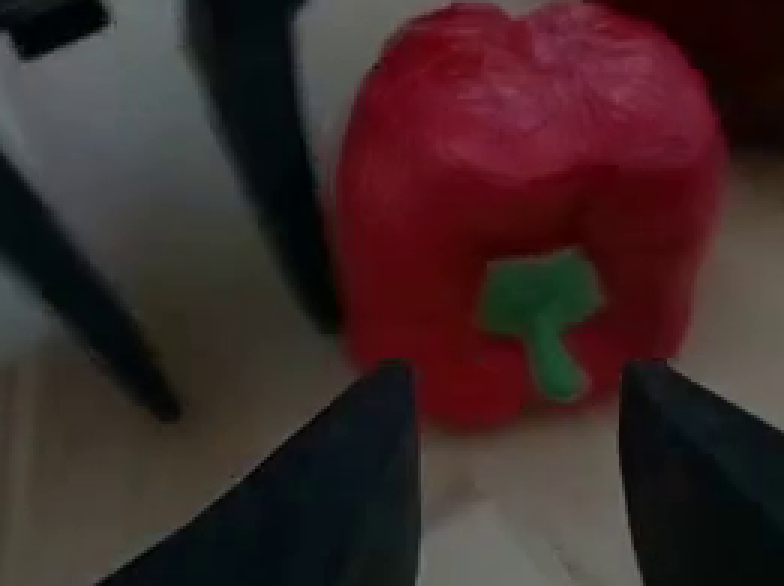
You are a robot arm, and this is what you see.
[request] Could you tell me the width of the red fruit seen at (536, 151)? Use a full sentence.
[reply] Measured across, the red fruit seen at (536, 151) comes to 59 millimeters.
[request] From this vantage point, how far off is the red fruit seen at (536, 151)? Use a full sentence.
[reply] Along the camera's viewing axis, the red fruit seen at (536, 151) is 136 millimeters out.
